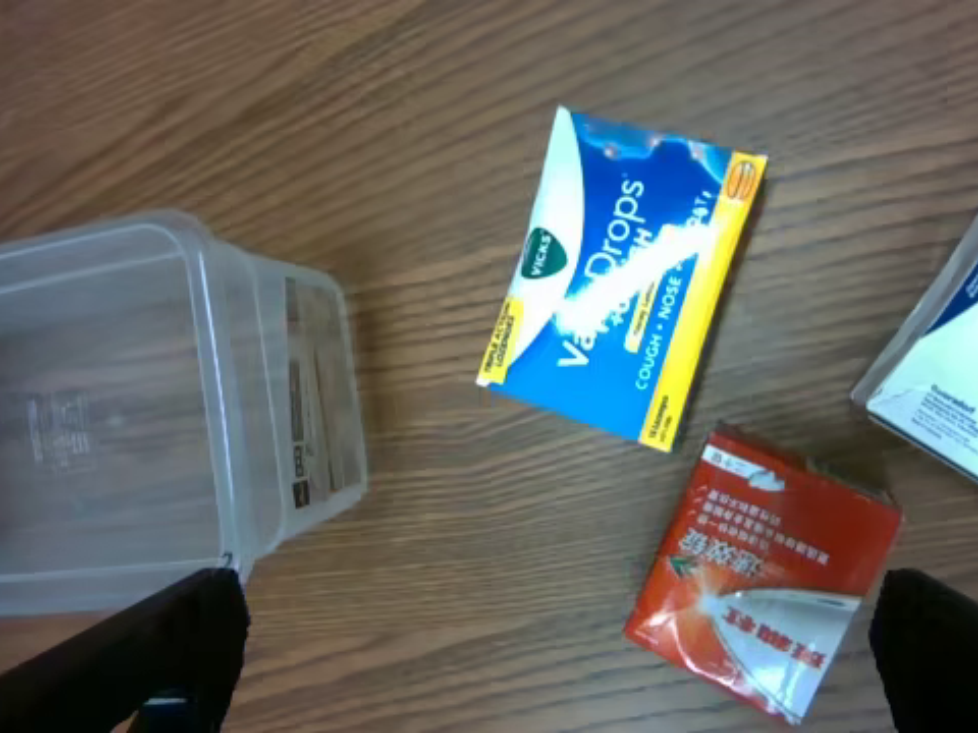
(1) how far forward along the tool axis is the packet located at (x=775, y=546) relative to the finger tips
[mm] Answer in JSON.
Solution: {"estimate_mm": 115}
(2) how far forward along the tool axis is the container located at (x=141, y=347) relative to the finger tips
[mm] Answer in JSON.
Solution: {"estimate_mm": 247}
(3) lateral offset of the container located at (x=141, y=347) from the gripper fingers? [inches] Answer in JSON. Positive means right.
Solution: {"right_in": -8.6}
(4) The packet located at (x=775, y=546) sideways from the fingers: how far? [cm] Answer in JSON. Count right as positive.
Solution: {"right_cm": 7.9}
